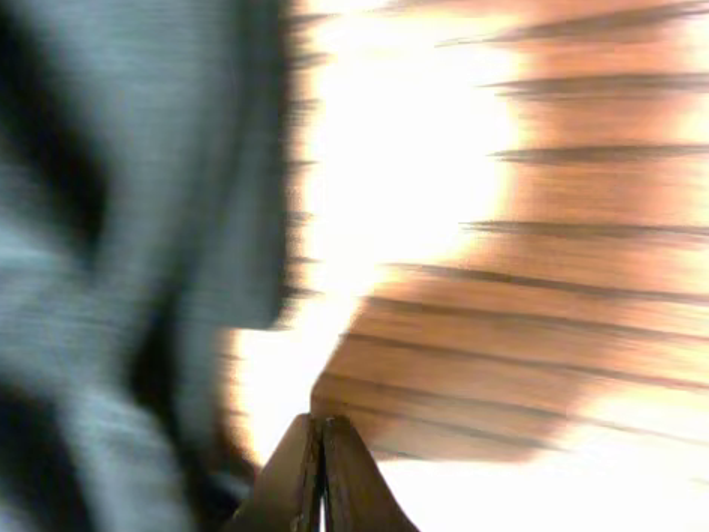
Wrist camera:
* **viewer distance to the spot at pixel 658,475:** 7.9 centimetres
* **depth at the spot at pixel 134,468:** 11.3 centimetres
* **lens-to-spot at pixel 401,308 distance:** 8.2 centimetres
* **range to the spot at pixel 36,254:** 10.0 centimetres
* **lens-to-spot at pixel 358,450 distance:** 7.6 centimetres
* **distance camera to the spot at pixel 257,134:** 7.9 centimetres
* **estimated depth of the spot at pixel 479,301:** 7.8 centimetres
